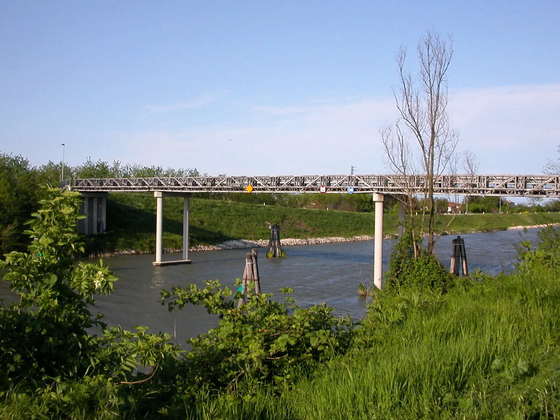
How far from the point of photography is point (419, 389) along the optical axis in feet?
13.6

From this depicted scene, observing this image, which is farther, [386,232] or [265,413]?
[386,232]

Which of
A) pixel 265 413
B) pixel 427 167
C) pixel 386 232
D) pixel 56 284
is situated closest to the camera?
pixel 265 413

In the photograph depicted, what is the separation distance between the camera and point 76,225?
16.7 ft

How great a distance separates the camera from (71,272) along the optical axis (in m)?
5.16

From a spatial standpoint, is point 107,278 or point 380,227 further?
point 380,227

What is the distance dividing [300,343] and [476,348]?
1799 mm

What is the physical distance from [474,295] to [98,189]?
107 feet

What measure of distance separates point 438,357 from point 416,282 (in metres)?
8.35

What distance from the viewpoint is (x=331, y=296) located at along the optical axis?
19.8 metres

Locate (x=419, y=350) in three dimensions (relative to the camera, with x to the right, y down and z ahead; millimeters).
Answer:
(1354, 1371, 4945)

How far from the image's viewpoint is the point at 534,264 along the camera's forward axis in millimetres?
10586

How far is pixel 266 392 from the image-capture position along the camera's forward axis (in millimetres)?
4918

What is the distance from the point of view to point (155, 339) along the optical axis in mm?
5367

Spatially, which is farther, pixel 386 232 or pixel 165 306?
pixel 386 232

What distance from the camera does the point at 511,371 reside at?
4.19 m

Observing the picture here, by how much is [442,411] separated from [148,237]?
38134mm

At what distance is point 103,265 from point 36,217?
2.98ft

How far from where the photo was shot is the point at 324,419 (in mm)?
3844

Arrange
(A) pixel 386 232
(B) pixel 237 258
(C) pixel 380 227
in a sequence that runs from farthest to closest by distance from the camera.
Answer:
(A) pixel 386 232
(B) pixel 237 258
(C) pixel 380 227

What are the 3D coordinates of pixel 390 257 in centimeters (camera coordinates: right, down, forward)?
(333, 144, 1537)

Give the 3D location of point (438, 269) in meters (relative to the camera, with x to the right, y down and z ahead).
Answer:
(4.02, 1.51, 12.91)

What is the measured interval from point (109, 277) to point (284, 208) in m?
55.5
